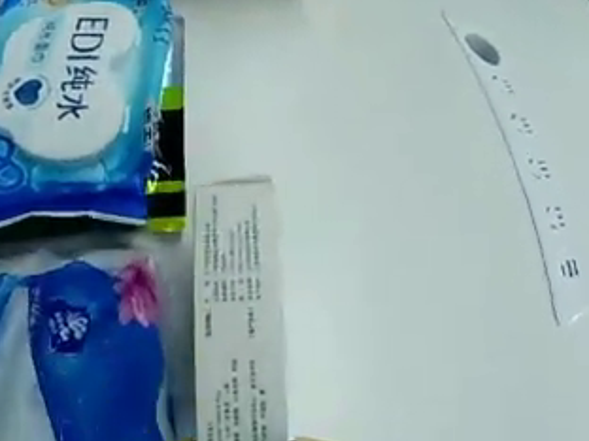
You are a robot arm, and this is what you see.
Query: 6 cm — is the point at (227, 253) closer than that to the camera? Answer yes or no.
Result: no
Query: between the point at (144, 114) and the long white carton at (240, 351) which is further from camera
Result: the point at (144, 114)
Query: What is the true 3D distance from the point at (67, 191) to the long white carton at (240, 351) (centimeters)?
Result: 9.5 cm
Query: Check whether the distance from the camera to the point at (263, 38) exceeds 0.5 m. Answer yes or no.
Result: no
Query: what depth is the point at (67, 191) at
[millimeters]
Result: 140 mm
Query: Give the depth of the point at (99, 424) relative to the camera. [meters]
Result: 0.102 m
